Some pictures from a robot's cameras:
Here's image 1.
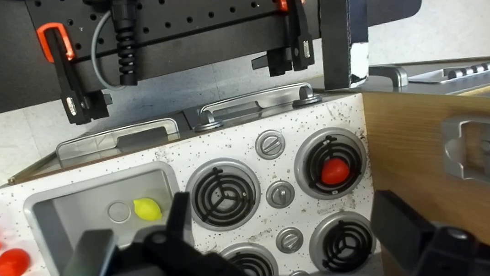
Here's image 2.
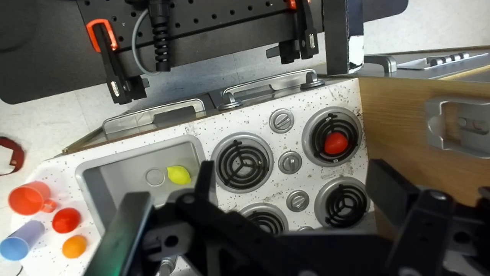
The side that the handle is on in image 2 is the left.
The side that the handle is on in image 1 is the left.
